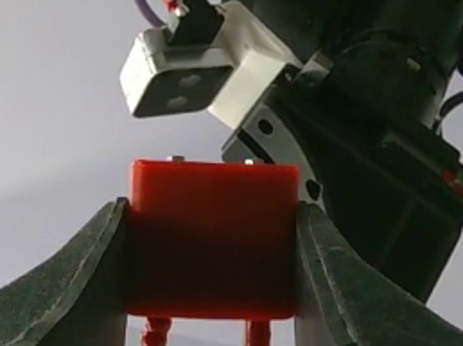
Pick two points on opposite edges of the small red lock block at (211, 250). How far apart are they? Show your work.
Actual span ≈ 3.0 cm
Edge pixels: (209, 317), (214, 163)
Span in pixels = √((214 − 209)² + (317 − 163)²) = 154 px
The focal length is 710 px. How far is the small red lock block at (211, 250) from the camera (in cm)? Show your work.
Distance from the camera = focal length × actual span / span in pixels = 710 × 3.0 / 154 = 13.8 cm
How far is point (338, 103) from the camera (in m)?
0.298
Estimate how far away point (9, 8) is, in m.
0.909
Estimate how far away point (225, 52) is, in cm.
31.3
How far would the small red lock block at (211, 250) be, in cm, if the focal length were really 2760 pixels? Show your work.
Distance from the camera = focal length × actual span / span in pixels = 2760 × 3.0 / 154 = 53.8 cm
